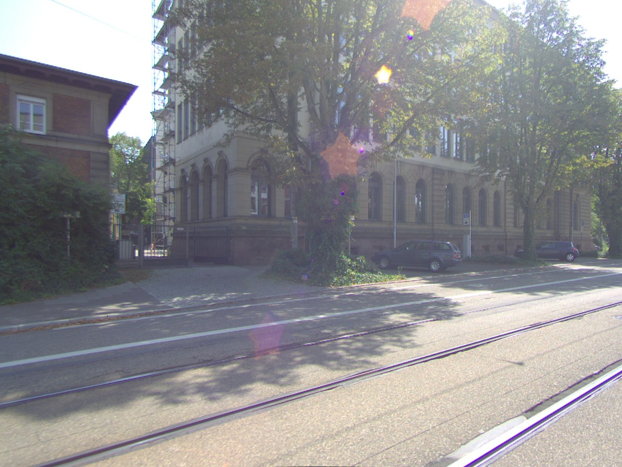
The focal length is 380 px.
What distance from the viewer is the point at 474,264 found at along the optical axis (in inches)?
783

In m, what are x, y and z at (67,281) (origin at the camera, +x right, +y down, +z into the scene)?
(-6.69, 1.28, 10.71)

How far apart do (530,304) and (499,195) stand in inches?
1083

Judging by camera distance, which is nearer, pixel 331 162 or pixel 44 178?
pixel 44 178

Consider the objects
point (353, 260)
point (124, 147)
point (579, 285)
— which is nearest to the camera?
point (579, 285)

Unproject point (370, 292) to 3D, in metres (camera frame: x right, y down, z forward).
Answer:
(1.66, 1.56, 10.53)

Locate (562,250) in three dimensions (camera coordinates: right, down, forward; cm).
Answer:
(1820, 119, 2712)

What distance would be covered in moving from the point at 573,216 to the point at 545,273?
33.2 metres

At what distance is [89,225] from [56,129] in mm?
4543

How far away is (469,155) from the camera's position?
30.1m

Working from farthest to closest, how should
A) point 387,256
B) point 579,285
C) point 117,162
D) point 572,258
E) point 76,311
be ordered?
1. point 117,162
2. point 572,258
3. point 387,256
4. point 579,285
5. point 76,311

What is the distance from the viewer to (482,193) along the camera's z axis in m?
31.5

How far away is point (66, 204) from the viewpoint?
10.7m

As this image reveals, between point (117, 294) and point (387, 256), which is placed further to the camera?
point (387, 256)

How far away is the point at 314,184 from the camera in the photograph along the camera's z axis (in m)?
13.8

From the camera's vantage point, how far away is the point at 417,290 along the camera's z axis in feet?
34.5

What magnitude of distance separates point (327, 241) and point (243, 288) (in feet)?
12.1

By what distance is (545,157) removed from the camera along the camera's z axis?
990 inches

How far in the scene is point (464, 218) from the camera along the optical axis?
25.4 meters

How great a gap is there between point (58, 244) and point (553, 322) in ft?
39.5

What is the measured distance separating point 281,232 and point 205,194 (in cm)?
580

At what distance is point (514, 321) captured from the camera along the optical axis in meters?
6.65

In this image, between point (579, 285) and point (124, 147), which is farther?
point (124, 147)
